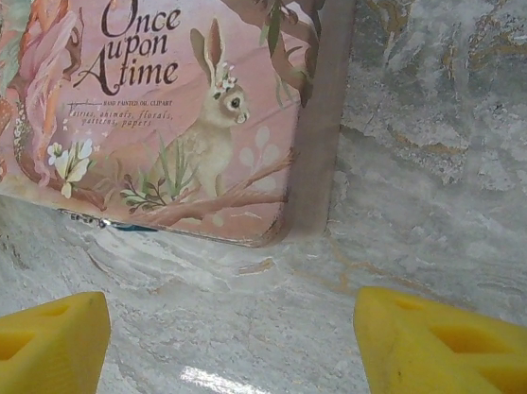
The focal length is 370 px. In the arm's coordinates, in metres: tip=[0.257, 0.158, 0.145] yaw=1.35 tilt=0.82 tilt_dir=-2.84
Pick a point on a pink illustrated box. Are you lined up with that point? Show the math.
Pink illustrated box: pixel (157, 87)
Where the gripper would land if lowered vertically: (342, 280)
Offset right in the image ≈ -0.061 m
Offset up in the image ≈ 0.095 m
Image right, in the arm's axes = (cos(yaw), sin(yaw)) = (cos(1.35), sin(1.35)) = (0.219, 0.976)
Image up, in the arm's axes = (-sin(yaw), cos(yaw)) = (-0.976, 0.219)
Move = offset right · image right + offset up · image up = -0.061 · (0.219, 0.976) + 0.095 · (-0.976, 0.219) = (-0.106, -0.039) m
Goal = tip + move = (0.257, 0.158) + (-0.106, -0.039) = (0.151, 0.119) m
Distance to move = √((-0.106)² + (-0.039)²) = 0.113 m
Lined up (within 0.02 m)? 0.113 ≥ 0.02, so no
